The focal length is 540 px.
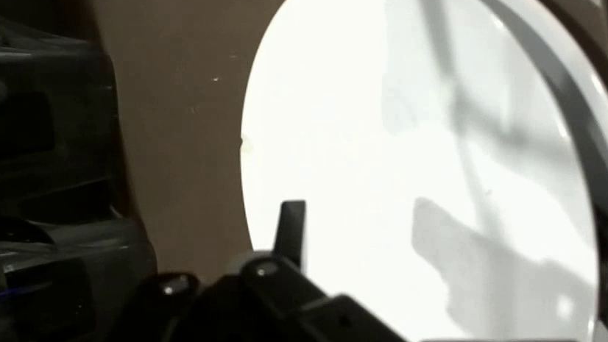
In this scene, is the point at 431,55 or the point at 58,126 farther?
the point at 58,126

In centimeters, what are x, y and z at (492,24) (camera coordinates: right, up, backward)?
(5.8, 4.5, -16.3)

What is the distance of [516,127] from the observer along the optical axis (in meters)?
0.164

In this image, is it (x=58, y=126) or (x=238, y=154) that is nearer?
(x=238, y=154)

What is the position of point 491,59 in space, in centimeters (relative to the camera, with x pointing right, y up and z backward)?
(5.9, 3.5, -16.7)

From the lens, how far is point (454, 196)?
0.632ft

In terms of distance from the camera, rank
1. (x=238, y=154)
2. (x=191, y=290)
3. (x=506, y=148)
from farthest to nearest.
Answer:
1. (x=238, y=154)
2. (x=506, y=148)
3. (x=191, y=290)

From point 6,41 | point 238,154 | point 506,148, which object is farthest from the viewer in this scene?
point 6,41

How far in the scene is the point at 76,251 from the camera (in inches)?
20.05

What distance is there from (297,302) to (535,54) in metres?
0.110

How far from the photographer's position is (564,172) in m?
0.152

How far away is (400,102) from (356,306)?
0.400ft

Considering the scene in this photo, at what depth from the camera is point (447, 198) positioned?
7.70 inches

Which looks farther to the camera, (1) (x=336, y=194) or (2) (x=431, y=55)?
(1) (x=336, y=194)

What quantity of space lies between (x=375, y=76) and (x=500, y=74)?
58 millimetres

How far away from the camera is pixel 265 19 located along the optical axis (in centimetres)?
30.4

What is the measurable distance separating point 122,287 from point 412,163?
411 mm

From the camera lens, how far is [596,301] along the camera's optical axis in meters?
0.142

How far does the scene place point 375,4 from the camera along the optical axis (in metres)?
0.200

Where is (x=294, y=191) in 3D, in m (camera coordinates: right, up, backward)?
(-0.005, -0.010, -0.270)

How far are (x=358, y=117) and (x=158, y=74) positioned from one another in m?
0.269

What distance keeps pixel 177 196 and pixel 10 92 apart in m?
0.188

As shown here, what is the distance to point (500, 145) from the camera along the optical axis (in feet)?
0.562
